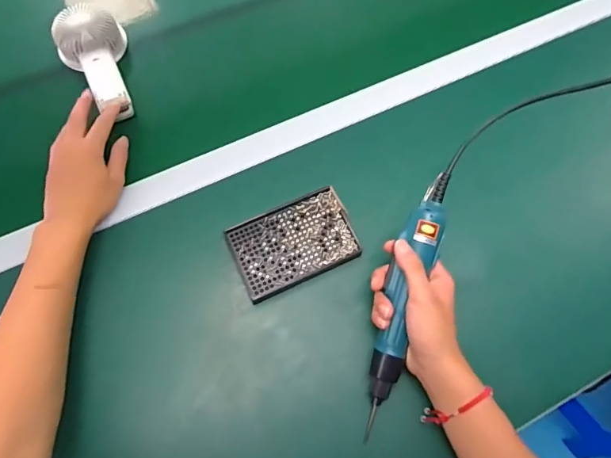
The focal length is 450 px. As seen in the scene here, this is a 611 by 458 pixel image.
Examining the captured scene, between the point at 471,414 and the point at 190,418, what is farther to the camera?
the point at 190,418

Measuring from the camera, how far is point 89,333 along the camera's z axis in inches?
18.43

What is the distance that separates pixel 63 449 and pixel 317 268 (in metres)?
0.30

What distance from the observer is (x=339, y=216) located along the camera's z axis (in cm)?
52.1

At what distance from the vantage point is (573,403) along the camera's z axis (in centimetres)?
107.0

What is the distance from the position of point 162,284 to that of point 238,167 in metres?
0.17

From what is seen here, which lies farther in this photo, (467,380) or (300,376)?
(300,376)

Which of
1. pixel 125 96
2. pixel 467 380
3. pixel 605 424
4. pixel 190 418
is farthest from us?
pixel 605 424

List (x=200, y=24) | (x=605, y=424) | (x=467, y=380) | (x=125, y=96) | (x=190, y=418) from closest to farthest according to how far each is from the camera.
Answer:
(x=467, y=380), (x=190, y=418), (x=125, y=96), (x=200, y=24), (x=605, y=424)

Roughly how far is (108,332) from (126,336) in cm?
1.9

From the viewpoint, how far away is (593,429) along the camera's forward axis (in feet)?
3.39

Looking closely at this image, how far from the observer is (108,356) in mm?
467

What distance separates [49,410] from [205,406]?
14.7 cm

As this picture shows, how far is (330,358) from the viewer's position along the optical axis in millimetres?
486

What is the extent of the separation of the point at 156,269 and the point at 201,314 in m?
0.07

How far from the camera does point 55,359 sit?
425mm

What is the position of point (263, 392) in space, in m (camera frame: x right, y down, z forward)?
(-0.045, 0.176, 0.485)

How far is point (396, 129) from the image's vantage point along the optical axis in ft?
1.93

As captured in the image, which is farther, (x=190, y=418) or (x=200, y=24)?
(x=200, y=24)

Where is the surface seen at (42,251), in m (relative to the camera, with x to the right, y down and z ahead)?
(-0.272, 0.023, 0.461)

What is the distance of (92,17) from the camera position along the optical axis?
58.6 cm

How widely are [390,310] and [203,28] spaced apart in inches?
23.32

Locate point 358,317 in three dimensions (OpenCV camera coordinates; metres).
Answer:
(0.060, 0.099, 0.504)
